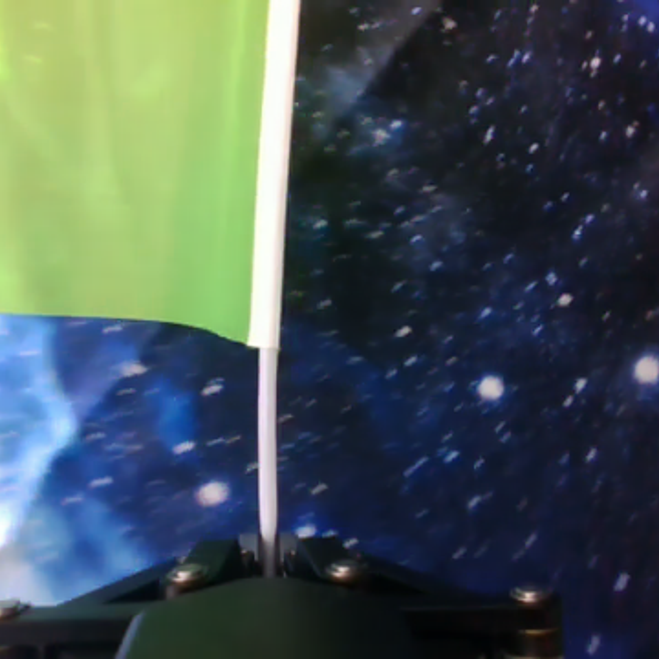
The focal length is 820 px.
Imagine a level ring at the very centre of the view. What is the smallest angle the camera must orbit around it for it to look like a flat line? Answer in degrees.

Around 81°

